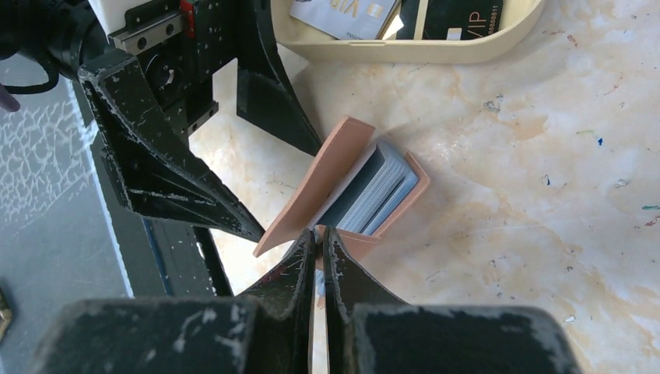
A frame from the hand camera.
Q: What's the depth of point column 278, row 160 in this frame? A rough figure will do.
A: 0.29 m
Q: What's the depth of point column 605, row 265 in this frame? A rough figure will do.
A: 0.19 m
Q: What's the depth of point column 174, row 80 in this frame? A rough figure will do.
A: 0.20 m
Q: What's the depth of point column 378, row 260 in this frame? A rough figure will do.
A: 0.25 m
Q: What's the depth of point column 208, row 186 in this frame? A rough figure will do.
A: 0.18 m
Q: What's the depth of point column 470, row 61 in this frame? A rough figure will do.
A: 0.21 m
